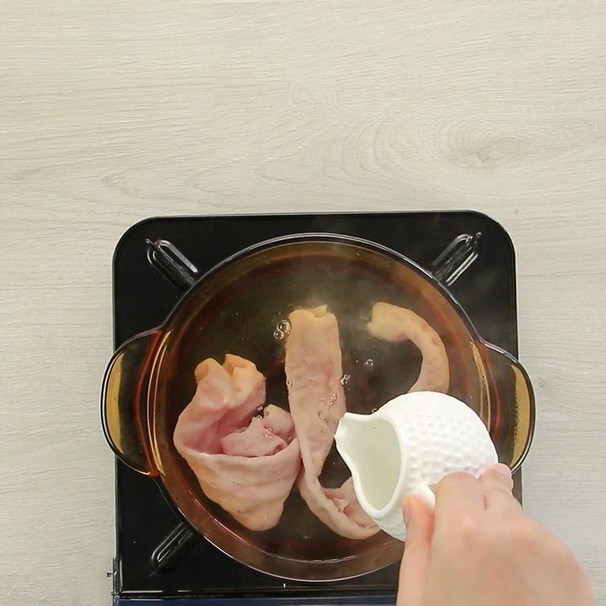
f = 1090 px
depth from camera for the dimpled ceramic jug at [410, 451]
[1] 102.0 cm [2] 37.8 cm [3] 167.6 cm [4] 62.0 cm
4

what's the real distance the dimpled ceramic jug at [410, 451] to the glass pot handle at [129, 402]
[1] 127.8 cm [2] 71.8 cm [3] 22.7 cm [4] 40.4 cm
3

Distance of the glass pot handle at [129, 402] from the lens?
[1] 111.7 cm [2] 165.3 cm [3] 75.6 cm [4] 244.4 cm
3

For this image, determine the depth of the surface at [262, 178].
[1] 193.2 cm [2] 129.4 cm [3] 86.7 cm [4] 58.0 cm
3

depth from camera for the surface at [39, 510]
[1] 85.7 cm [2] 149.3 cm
1

